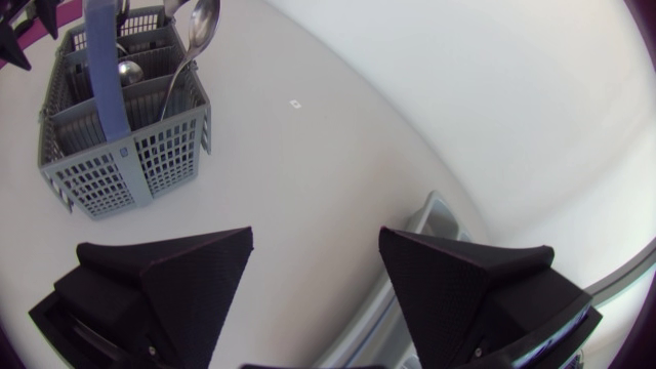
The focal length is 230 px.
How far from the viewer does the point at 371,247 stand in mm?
309

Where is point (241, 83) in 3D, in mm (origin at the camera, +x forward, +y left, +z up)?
(353, 128, 148)

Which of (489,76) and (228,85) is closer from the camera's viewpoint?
(228,85)

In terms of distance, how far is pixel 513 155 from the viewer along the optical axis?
1.395 feet

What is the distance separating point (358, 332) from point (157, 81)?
0.995 feet

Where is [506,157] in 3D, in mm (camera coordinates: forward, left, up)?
(438, -465, 38)

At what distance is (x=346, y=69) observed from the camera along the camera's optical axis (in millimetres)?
546

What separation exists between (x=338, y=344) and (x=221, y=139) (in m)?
0.277

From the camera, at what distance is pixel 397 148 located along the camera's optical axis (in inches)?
18.23

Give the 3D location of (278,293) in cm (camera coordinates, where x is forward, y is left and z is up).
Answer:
(22.2, 4.3, -12.9)

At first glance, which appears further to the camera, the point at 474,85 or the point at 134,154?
the point at 474,85

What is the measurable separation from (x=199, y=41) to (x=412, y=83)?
495mm

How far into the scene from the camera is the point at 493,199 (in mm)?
506

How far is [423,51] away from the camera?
0.451 meters

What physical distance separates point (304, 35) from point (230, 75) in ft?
1.032

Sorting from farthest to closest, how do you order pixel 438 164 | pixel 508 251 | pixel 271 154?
1. pixel 438 164
2. pixel 271 154
3. pixel 508 251

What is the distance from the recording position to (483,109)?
0.430 metres

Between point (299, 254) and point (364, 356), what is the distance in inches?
6.15

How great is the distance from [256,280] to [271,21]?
1.995 ft

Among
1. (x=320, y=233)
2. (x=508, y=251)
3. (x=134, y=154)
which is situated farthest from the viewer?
(x=320, y=233)

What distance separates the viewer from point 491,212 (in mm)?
525

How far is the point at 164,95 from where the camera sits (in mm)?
164

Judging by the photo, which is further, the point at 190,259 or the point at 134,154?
the point at 134,154
